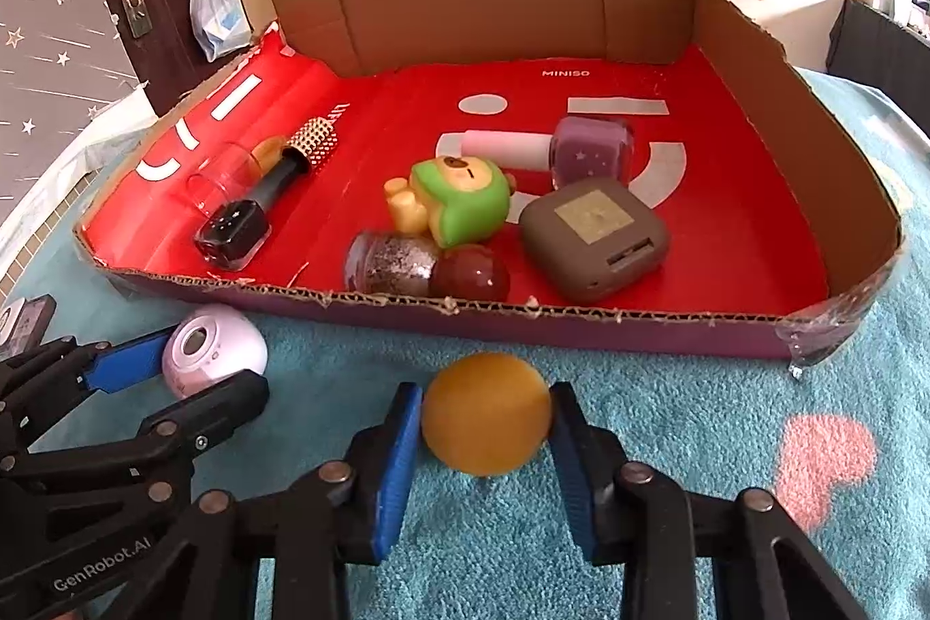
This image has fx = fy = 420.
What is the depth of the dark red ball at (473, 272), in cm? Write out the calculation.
Physical span ≈ 2.6 cm
Edges: (432, 269), (508, 275)
Span in pixels = sqrt((508 - 432)^2 + (275 - 269)^2) = 76 px
Depth = focal length * physical span / span in pixels = 420 * 2.6 / 76 = 14.4 cm
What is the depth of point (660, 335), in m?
0.109
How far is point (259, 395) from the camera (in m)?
0.133
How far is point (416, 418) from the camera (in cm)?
11.0
